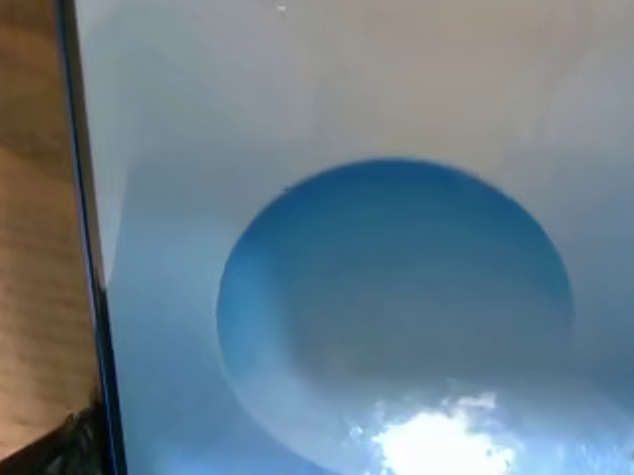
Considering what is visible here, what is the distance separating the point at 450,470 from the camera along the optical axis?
86 millimetres

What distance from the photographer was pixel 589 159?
0.070 m

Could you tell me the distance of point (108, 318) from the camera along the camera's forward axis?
0.282 ft

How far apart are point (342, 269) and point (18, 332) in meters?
0.048

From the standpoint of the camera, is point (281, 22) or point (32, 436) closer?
point (281, 22)

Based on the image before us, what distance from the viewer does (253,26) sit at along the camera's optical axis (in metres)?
0.070

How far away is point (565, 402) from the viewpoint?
8.1 centimetres

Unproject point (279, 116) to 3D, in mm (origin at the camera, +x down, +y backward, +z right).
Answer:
(-13, -73, -4)

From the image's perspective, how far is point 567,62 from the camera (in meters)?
0.066

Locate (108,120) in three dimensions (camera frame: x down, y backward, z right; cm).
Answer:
(-1.3, -7.6, -2.3)

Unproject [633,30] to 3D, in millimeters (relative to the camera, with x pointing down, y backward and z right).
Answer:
(-22, -64, 33)

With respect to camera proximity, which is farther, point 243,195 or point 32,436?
point 32,436

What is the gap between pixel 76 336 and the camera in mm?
94

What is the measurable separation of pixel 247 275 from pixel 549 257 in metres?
0.036

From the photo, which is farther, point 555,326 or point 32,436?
point 32,436

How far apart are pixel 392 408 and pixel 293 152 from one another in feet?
0.118

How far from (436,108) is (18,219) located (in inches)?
2.21

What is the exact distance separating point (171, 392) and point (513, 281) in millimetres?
47

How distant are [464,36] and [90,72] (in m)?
0.041

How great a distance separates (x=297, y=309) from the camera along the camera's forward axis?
0.081 metres

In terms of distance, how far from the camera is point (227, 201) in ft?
0.254
